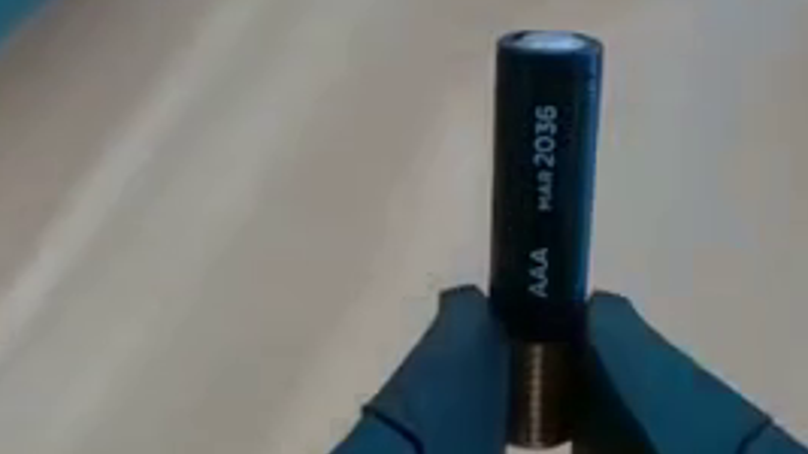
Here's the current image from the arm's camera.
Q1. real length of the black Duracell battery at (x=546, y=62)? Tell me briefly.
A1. I make the black Duracell battery at (x=546, y=62) about 0.042 meters.

